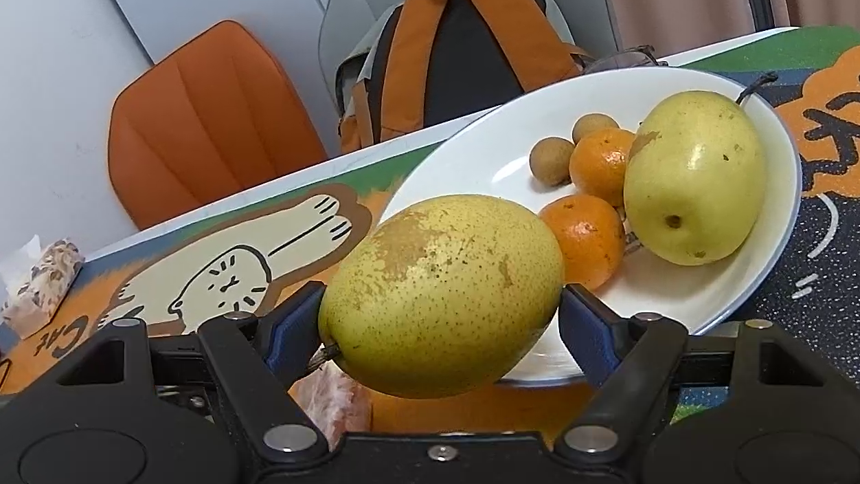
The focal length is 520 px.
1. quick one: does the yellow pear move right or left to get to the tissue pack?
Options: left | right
left
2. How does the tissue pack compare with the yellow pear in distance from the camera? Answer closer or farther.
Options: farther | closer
farther
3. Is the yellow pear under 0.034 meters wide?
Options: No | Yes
No
